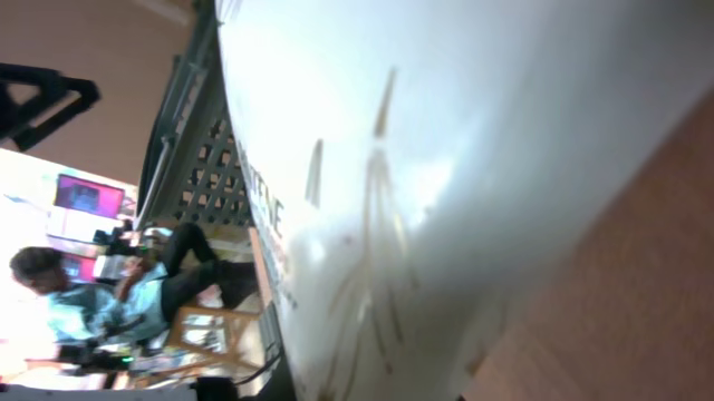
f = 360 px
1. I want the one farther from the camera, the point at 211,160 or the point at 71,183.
The point at 71,183.
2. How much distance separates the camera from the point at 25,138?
Approx. 28.8 cm.
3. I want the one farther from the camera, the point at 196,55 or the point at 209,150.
The point at 209,150.
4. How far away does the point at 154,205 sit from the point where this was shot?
Approx. 44.3 cm.
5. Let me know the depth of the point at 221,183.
Approx. 47.8 cm.
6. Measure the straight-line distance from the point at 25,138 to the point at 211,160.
Approx. 18.3 cm.
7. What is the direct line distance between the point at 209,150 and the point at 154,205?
Approx. 9.6 cm.
